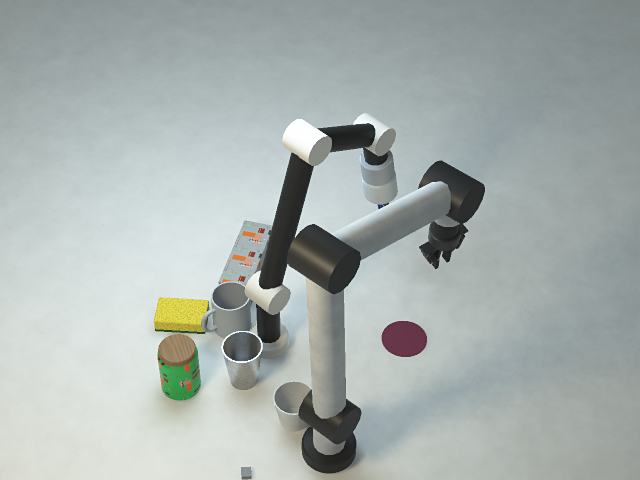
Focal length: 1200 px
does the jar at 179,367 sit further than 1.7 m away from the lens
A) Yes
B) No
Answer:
A
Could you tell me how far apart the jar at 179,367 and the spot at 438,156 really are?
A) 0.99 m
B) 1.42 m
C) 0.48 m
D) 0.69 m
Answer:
A
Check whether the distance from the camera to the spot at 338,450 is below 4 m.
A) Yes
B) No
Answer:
A
